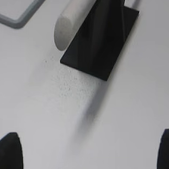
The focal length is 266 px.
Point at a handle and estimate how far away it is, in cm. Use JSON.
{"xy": [78, 13], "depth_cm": 25.5}
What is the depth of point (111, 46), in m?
0.425
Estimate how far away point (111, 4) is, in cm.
36.2
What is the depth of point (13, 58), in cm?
40.7
